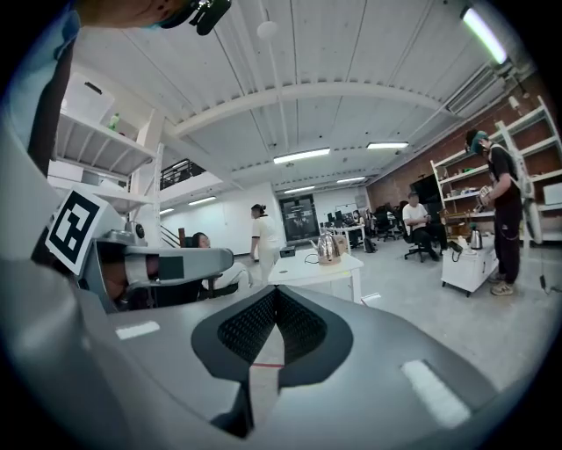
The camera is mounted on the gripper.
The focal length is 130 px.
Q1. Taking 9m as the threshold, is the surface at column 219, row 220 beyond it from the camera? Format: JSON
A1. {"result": false}

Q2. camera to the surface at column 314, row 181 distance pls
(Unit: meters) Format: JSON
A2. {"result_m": 4.95}

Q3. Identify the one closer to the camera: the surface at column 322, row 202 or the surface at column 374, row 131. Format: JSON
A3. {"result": "surface at column 374, row 131"}

